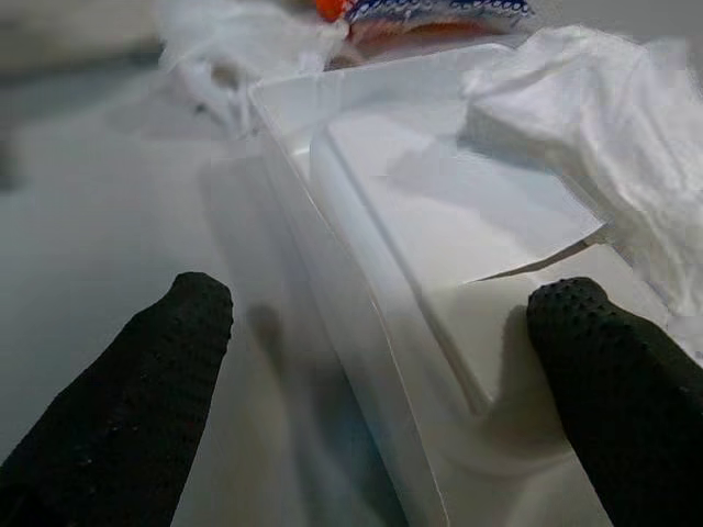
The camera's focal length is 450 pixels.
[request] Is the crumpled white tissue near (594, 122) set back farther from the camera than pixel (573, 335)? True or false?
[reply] true
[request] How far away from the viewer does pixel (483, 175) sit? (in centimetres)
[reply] roughly 12.8 centimetres
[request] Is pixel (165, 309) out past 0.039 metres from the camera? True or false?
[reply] true
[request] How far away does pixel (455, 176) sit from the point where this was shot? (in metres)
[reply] roughly 0.128 metres
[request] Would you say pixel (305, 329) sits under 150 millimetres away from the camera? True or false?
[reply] true
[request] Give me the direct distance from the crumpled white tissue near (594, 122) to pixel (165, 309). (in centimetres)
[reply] roughly 11.7 centimetres
